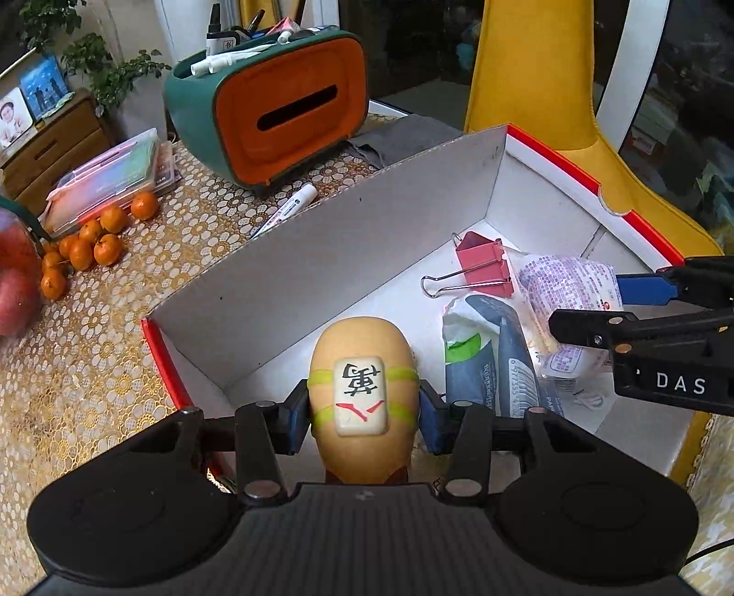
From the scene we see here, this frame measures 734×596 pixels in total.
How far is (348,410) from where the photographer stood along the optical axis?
0.378 ft

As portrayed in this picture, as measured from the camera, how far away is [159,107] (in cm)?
112.7

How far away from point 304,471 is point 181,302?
0.130 metres

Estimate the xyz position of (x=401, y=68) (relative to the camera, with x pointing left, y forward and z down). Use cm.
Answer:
(-21.7, 161.3, -134.7)

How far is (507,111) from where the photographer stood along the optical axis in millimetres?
365

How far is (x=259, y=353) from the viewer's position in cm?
22.9

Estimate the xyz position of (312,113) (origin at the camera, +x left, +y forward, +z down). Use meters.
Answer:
(0.052, 0.313, -0.197)

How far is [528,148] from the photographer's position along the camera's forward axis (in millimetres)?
220

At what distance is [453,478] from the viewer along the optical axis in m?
0.063

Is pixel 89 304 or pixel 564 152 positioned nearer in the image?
pixel 89 304

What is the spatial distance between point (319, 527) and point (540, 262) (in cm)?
18.0

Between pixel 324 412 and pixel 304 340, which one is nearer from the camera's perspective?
pixel 324 412

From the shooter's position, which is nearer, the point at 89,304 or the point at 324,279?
the point at 324,279

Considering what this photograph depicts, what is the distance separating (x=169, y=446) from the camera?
76 millimetres

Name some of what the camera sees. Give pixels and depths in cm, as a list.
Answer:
- orange-fronted green tissue holder (284,110): 28.8 cm
- tan egg-shaped toy (361,399): 11.7 cm
- red-edged white cardboard box (547,154): 21.0 cm
- red-rimmed white cardboard box (284,275): 19.3 cm

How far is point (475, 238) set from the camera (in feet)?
0.777

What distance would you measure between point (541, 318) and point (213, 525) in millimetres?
178

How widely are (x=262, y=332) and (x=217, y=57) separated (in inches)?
10.27
